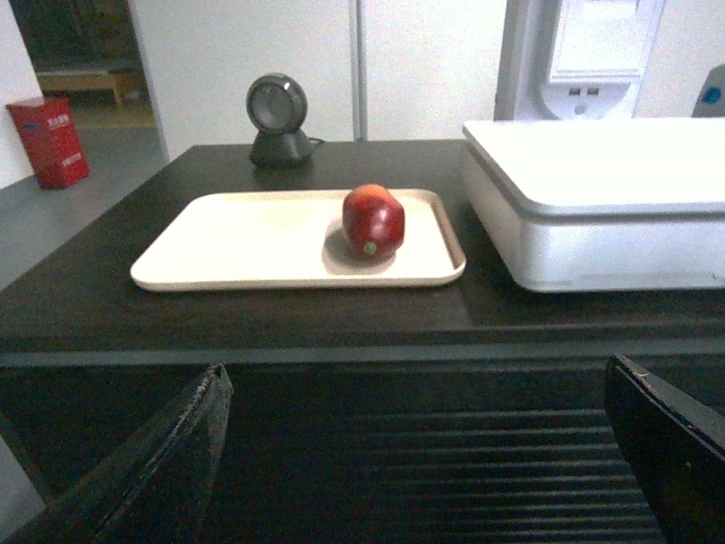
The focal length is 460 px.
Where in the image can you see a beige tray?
(262, 238)

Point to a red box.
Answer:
[49,141]

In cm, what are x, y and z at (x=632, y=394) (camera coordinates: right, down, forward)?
(5.0, 2.2, 8.8)

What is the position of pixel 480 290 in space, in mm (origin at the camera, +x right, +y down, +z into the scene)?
(91, 8, 389)

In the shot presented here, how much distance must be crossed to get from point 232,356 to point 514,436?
0.24 metres

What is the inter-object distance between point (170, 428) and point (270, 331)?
0.27m

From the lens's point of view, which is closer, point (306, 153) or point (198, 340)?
point (198, 340)

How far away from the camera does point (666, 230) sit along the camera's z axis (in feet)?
1.09

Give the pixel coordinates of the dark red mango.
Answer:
[373,221]

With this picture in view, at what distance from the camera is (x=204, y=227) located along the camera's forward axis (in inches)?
20.38

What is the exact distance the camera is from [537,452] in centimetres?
39.7

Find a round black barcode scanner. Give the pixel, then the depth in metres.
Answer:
[280, 119], 0.701 metres

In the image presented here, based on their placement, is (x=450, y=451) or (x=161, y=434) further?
(x=450, y=451)

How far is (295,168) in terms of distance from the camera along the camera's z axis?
0.71 m

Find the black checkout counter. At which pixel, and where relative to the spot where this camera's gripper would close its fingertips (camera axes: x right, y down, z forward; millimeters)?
[171, 312], offset (-175, 2, 273)

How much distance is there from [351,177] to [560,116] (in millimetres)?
301

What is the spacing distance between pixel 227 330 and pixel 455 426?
0.663ft

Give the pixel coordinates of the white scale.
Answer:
[600,198]

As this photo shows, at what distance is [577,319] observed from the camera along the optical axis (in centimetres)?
35.0

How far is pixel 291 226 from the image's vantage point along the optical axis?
0.51m

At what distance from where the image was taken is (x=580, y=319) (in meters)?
0.35

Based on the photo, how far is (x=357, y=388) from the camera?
0.36m

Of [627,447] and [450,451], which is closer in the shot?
[627,447]
